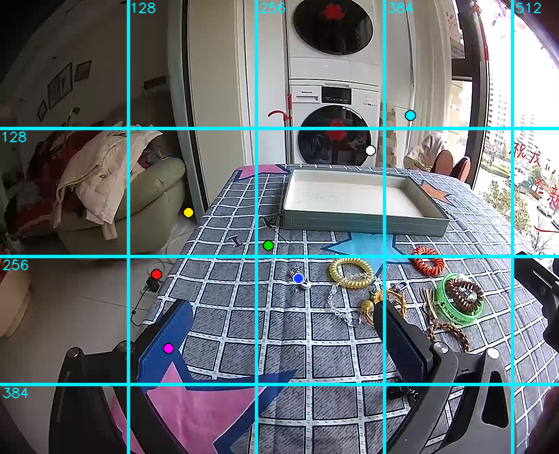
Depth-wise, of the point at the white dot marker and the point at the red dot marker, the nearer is the point at the red dot marker.
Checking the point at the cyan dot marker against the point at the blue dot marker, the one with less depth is the point at the blue dot marker.
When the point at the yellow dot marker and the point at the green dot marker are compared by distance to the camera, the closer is the point at the green dot marker.
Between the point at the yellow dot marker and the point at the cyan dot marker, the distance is 1849 millimetres.
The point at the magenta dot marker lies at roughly 76 millimetres from the camera.
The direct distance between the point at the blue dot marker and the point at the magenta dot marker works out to 190 millimetres.
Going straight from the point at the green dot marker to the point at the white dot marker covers 1331 millimetres.
